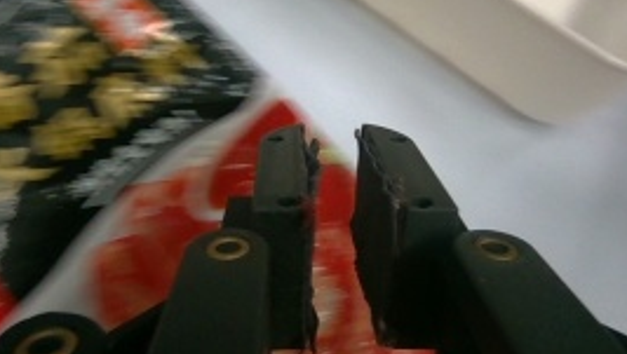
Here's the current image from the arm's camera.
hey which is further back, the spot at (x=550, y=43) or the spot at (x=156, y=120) spot at (x=550, y=43)
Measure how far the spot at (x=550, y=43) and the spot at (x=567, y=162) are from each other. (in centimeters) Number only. 6.1
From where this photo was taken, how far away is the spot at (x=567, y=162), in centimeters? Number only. 21.3
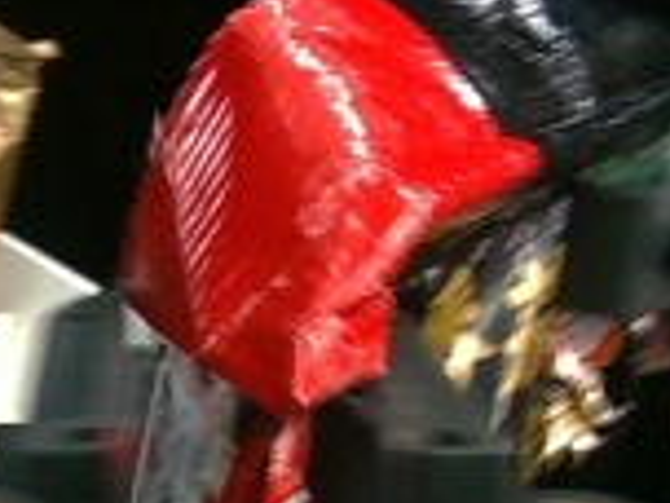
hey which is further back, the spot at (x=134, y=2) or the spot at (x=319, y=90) spot at (x=134, y=2)
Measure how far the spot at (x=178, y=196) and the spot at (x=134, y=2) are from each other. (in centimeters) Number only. 95.8
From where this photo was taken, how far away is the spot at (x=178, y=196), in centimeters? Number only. 9.9
